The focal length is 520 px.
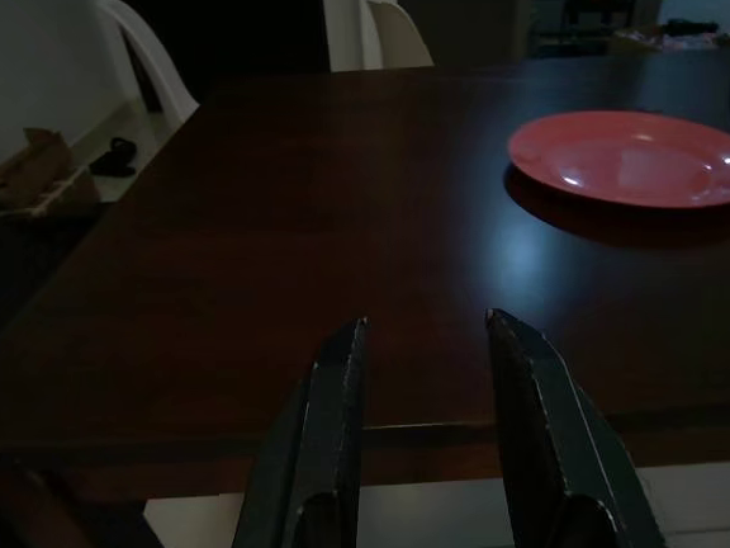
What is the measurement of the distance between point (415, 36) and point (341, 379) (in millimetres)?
1207

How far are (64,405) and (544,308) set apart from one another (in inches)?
10.07

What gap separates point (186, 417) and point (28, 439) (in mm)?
74

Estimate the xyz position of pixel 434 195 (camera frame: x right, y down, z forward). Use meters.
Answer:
(0.056, -0.062, 0.413)

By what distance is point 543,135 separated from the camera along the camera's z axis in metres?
0.470

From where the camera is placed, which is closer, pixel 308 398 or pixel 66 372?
pixel 308 398

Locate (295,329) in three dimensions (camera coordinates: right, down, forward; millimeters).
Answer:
(-38, 31, 293)

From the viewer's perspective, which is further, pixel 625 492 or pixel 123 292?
pixel 123 292

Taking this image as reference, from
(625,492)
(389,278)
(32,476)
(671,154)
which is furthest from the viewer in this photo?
(671,154)

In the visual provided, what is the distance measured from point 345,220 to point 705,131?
32.0 centimetres

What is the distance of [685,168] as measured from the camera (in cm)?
40.9

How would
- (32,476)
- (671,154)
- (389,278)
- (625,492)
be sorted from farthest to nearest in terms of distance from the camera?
(671,154) → (389,278) → (32,476) → (625,492)

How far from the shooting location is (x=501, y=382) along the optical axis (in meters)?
0.095

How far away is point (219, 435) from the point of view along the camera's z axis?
23.9 centimetres

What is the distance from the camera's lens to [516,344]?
90mm

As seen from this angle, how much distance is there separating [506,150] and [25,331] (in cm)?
39.4

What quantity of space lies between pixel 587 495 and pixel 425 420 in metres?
0.168

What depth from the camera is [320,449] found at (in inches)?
2.79

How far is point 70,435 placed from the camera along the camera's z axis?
9.83 inches

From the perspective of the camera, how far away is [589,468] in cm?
6.6

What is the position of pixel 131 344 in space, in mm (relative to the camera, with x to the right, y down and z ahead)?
(-131, 40, 297)

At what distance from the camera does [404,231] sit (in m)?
0.372
